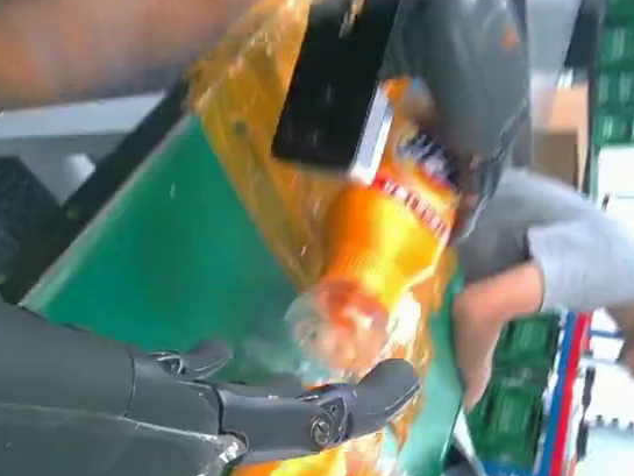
| point column 484, row 256 z distance from camera | 0.890 m |
| farthest of point column 143, row 234 and point column 504, row 359 | Point column 504, row 359 |
| further back: point column 190, row 130 or point column 471, row 347 | Point column 471, row 347 |
| camera depth of point column 268, row 328 | 0.385 m |
| measured depth of point column 561, row 257 | 0.803 m |
| point column 143, row 234 to point column 471, row 347 dist | 0.671 m |
